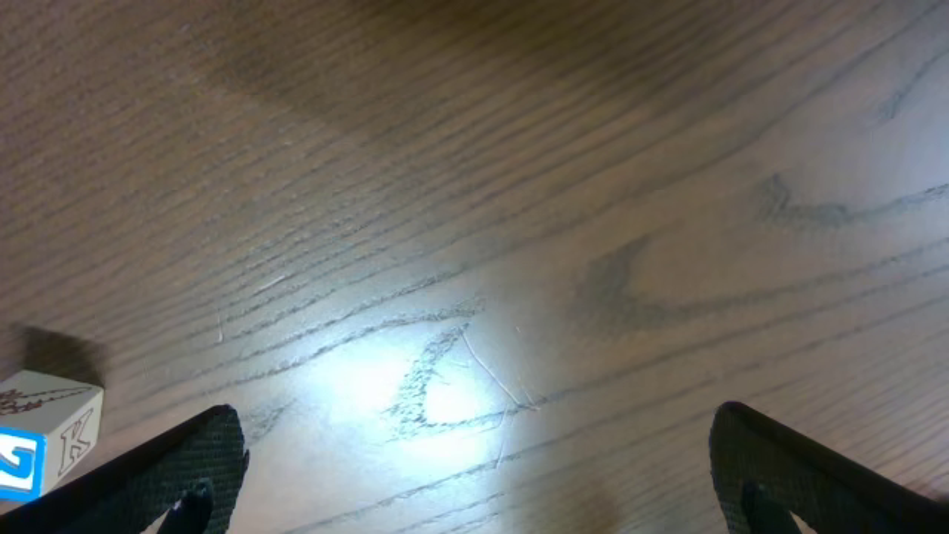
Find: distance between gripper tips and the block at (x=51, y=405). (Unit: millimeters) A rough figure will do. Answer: 168 millimetres.
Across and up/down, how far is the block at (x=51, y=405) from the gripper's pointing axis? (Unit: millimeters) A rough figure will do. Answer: Left: 150 millimetres; down: 45 millimetres.
